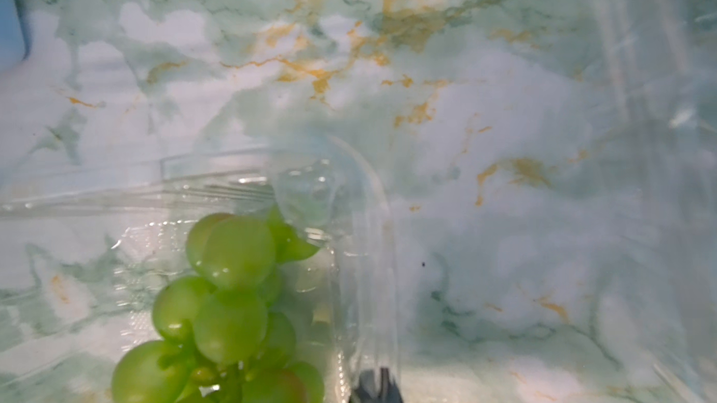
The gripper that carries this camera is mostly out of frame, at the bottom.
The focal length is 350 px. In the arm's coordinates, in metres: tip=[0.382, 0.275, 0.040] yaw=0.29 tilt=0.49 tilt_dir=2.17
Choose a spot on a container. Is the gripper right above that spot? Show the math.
Container: pixel (10, 283)
Spot straight below the gripper: (377, 347)
Error right in the picture ≈ -0.158 m
Error up in the picture ≈ 0.014 m
Picture right, in the arm's axes = (cos(yaw), sin(yaw)) = (cos(0.29), sin(0.29)) = (0.958, 0.286)
Picture up, in the arm's axes = (-sin(yaw), cos(yaw)) = (-0.286, 0.958)
Move = error right × picture right + error up × picture up = -0.158 × (0.958, 0.286) + 0.014 × (-0.286, 0.958) = (-0.155, -0.032) m
Goal = tip + move = (0.382, 0.275) + (-0.155, -0.032) = (0.227, 0.243) m
Distance to move = √((-0.155)² + (-0.032)²) = 0.158 m
Lined up (within 0.02 m)? 0.158 ≥ 0.02, so no
